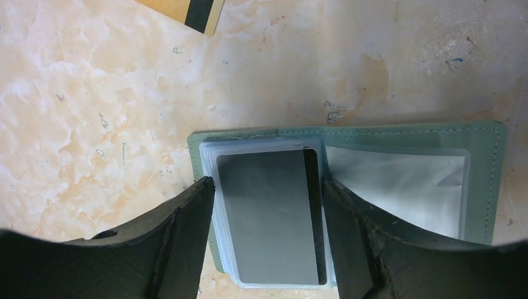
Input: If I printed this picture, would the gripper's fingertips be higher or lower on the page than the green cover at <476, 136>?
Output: Lower
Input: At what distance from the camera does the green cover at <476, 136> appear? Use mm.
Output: About 124 millimetres
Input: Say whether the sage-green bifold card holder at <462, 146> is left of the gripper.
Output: No
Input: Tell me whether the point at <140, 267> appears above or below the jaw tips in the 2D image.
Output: Below
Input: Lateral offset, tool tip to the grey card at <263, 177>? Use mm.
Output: Left 3 millimetres
